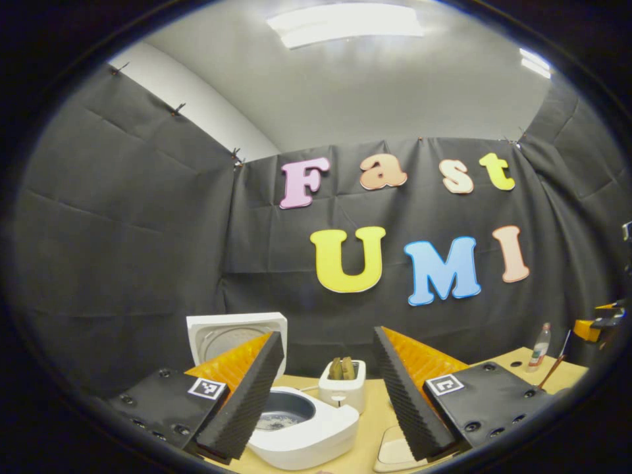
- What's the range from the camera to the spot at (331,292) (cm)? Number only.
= 90.1
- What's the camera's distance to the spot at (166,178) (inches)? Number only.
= 31.0
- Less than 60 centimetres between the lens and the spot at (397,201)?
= No.
